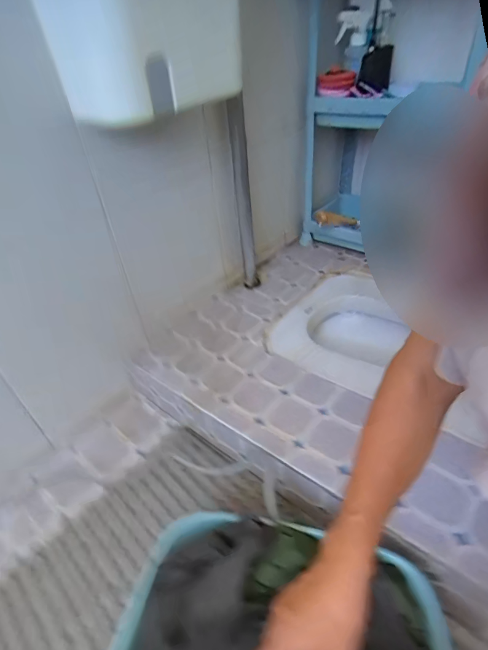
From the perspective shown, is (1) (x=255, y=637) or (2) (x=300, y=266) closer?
(1) (x=255, y=637)

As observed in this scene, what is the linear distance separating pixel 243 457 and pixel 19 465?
15.94 inches

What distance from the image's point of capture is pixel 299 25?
2.615ft

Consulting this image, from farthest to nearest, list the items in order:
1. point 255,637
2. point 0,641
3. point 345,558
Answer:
point 0,641 → point 255,637 → point 345,558

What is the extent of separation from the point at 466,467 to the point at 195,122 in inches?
26.39

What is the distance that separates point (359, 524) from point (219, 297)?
0.62 metres

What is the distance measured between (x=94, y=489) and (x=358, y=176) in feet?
3.72

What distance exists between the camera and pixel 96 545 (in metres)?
0.56

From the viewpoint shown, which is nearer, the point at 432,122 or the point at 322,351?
the point at 322,351

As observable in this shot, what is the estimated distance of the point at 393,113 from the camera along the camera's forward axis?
0.90 meters

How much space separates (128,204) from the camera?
0.75 metres

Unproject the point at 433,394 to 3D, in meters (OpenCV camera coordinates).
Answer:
(0.204, 0.074, 0.398)

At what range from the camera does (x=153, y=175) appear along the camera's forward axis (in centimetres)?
68.9

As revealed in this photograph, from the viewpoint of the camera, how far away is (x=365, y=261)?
3.255 ft

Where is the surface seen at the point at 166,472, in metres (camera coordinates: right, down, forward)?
(-0.134, 0.253, 0.639)

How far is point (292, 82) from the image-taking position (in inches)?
33.61

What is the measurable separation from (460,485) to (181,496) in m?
0.41

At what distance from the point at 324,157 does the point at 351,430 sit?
830 mm

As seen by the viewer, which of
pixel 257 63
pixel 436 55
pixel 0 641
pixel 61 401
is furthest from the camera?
pixel 436 55

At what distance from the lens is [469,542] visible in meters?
0.44

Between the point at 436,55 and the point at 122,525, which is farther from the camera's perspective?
the point at 436,55

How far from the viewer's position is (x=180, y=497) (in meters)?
0.61

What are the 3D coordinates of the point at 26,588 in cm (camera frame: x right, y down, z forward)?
(-30.8, 37.3, 52.5)
